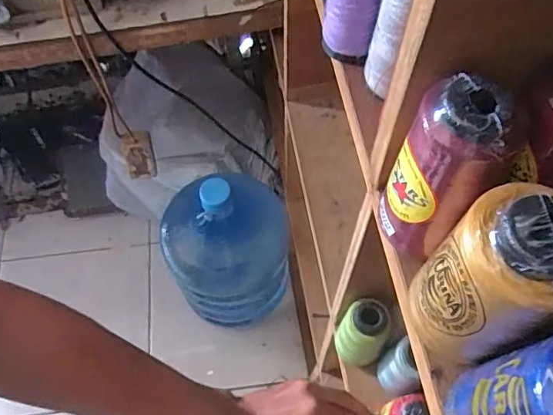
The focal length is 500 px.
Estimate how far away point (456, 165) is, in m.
0.226
